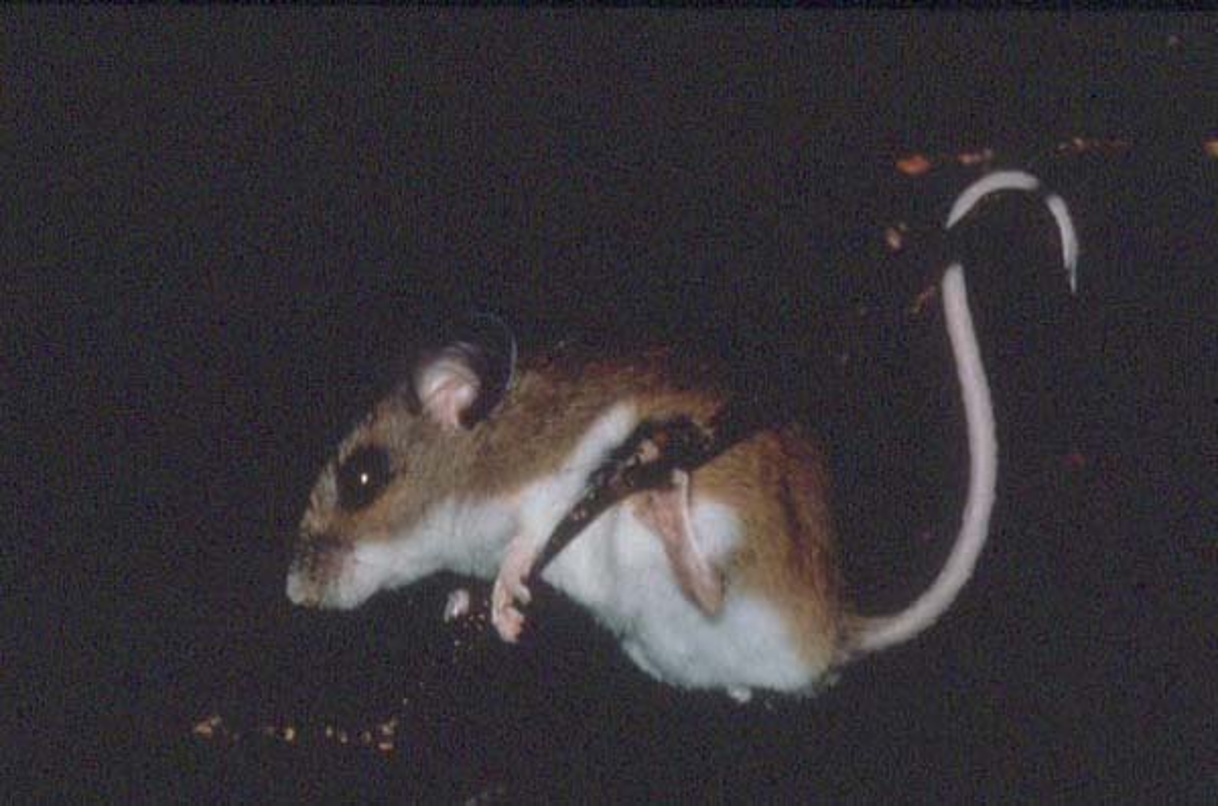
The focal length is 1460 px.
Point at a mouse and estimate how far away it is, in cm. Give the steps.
Position in the image: (652, 549)
Opposite edges: (305, 512), (993, 500)
Span in pixels = √((993 - 305)² + (512 - 500)²) = 688 px
True span ≈ 10.3 cm
Depth = focal length × true span / span in pixels = 1460 × 10.3 / 688 = 21.9 cm
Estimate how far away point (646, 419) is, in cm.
21.5
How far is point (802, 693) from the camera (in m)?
0.213
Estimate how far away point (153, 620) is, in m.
0.239
